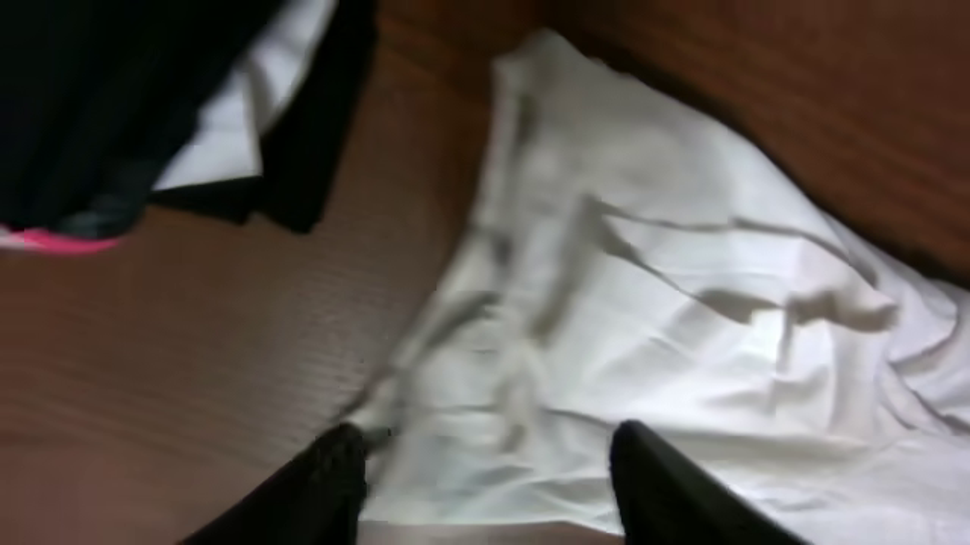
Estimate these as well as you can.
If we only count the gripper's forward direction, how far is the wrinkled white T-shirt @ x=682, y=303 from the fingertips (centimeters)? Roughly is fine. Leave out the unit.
13
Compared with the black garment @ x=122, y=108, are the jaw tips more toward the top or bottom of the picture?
bottom
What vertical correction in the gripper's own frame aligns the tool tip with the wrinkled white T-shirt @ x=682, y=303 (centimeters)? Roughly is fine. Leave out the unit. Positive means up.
-4
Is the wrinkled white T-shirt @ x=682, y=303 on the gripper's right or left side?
right
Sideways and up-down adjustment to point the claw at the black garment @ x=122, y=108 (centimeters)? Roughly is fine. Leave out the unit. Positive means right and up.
(-10, 5)
